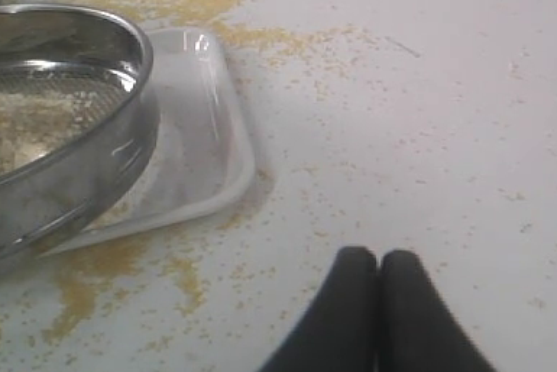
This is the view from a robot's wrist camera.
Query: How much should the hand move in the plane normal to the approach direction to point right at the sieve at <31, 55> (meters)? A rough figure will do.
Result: The alignment correction needed for the sieve at <31, 55> in the tool frame is 0.21 meters to the left and 0.05 meters down.
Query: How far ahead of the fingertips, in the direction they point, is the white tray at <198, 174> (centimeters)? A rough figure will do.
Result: Projected onto the approach axis, the distance from the fingertips to the white tray at <198, 174> comes to 25 centimeters.
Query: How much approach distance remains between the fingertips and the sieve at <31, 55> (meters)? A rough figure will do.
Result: The fingertips would come level with the sieve at <31, 55> after a forward move of 0.34 meters.
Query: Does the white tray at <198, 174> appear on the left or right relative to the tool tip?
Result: In the photo, the white tray at <198, 174> is found to the left of the gripper.
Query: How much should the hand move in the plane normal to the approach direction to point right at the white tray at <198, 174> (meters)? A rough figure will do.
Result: In the tool frame, pointing the fingers straight at the white tray at <198, 174> calls for a shift of 0.09 meters to the left and 0.10 meters down.
